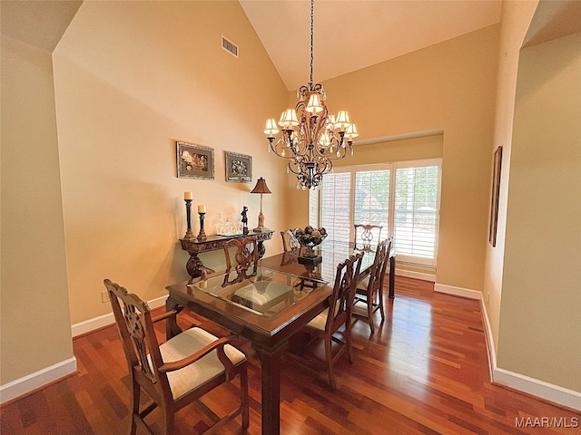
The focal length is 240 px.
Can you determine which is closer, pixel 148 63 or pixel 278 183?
pixel 148 63

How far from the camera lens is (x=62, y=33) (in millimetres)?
1596

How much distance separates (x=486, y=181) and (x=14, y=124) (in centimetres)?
479

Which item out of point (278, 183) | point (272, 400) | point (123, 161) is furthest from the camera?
point (278, 183)

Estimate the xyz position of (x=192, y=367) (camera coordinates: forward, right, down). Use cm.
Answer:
(134, -55, 84)

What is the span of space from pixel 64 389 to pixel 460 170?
484cm

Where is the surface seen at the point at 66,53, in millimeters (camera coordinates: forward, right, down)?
(2258, -2111, -1546)

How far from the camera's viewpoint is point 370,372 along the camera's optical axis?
6.42ft

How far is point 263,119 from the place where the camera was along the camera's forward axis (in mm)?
4484

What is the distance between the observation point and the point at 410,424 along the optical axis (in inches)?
59.6

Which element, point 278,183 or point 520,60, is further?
point 278,183

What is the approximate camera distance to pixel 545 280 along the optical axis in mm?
1700

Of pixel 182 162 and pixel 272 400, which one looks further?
pixel 182 162

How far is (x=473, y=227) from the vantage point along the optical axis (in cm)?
338

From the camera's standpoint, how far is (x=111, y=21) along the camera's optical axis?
8.30 ft

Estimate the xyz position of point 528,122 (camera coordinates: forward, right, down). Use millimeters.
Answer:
(1711, 1703, -678)

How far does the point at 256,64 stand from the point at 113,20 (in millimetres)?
2228

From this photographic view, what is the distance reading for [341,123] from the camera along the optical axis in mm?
2377

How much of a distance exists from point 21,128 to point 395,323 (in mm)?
3701

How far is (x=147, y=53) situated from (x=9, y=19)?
1571mm

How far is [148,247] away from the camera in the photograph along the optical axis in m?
2.96

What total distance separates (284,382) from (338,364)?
501mm

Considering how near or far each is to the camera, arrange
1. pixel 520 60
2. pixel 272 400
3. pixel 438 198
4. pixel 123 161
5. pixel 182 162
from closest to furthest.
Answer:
pixel 272 400 < pixel 520 60 < pixel 123 161 < pixel 182 162 < pixel 438 198
